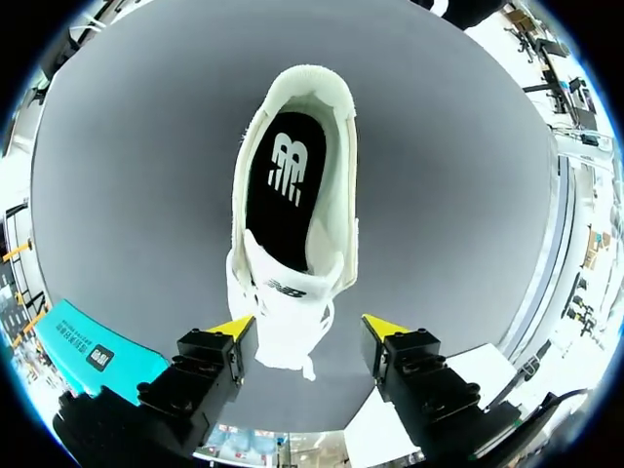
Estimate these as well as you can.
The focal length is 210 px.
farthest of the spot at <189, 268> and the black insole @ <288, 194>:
The spot at <189, 268>.
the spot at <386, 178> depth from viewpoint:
214mm.
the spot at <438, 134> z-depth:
202mm.
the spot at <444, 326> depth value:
292mm.
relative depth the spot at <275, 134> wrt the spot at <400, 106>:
-44mm.
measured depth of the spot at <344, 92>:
92mm.
